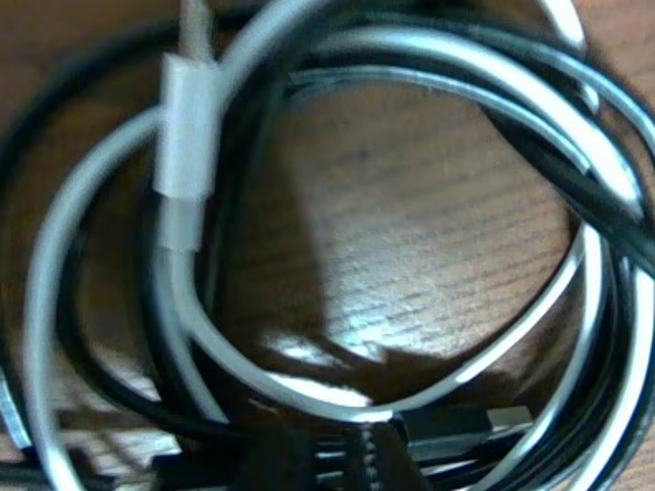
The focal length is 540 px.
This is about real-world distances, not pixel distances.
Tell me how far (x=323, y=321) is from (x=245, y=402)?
24 millimetres

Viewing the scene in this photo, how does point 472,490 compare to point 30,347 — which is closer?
point 30,347

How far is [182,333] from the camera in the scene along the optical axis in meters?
0.100

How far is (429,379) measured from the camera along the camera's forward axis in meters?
0.121

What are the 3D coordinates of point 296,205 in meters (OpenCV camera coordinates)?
(-0.006, -0.008, 0.104)

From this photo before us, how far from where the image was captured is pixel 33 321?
0.311ft

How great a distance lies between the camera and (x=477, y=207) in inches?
4.36

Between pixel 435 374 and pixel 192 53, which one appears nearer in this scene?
pixel 192 53

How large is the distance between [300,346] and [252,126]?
4.7cm

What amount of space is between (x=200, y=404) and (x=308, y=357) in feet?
0.078

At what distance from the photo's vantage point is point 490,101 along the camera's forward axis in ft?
0.302

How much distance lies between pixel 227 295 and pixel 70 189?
0.034 m

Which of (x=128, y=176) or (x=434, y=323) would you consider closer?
(x=128, y=176)

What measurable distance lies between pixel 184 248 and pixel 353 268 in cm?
3.5

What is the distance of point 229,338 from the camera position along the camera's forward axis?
108mm

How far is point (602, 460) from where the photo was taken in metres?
0.108

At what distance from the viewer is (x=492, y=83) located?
3.57 inches

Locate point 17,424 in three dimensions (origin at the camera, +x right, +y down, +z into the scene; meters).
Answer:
(-0.059, 0.034, 0.101)

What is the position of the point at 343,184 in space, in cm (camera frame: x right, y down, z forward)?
(0.3, -1.2, 10.4)

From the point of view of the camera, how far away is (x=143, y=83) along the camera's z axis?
3.65 inches

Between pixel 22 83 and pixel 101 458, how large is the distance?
75mm
